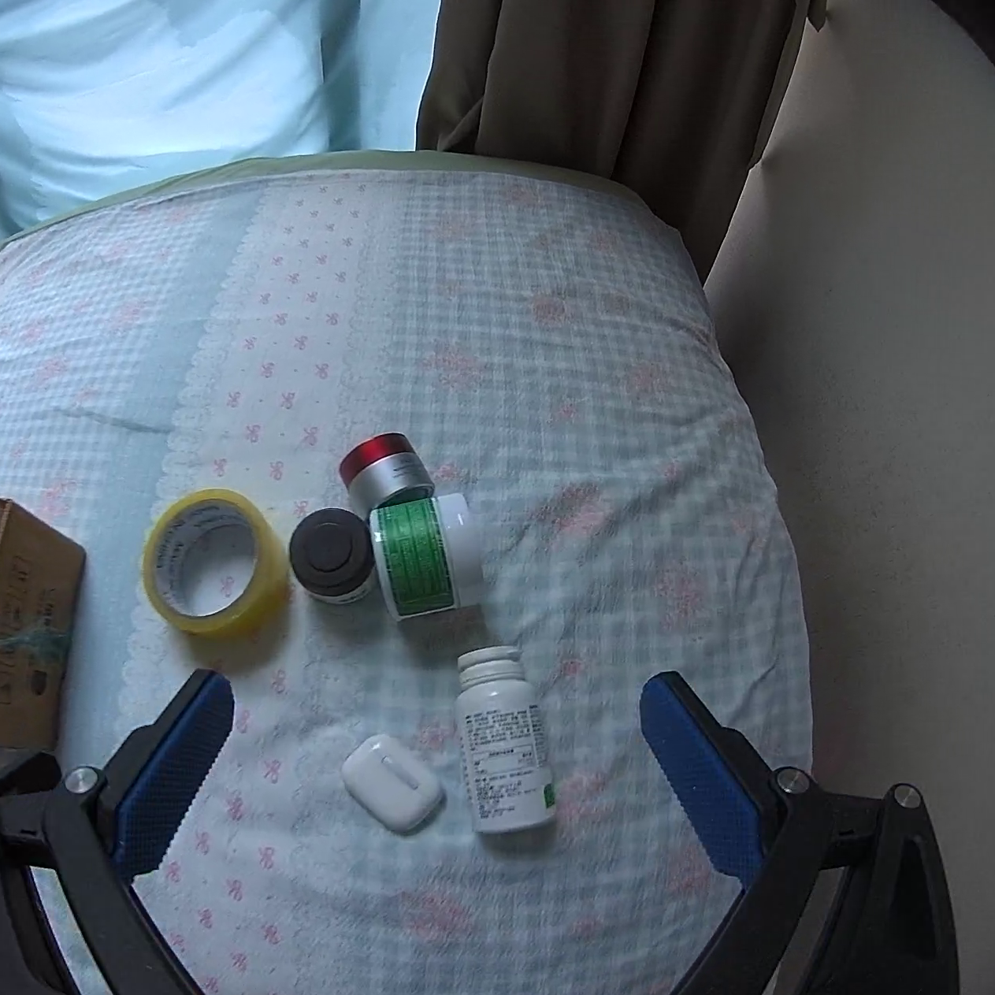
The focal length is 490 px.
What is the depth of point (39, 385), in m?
0.373
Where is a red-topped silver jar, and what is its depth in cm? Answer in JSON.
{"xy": [386, 469], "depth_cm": 29.5}
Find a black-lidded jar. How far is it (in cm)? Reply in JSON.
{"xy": [332, 556], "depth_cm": 27.9}
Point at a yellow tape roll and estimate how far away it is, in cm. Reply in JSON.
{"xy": [214, 562], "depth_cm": 32.2}
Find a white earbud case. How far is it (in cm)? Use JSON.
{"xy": [394, 781], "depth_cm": 25.8}
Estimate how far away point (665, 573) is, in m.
0.316
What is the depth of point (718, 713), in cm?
28.0
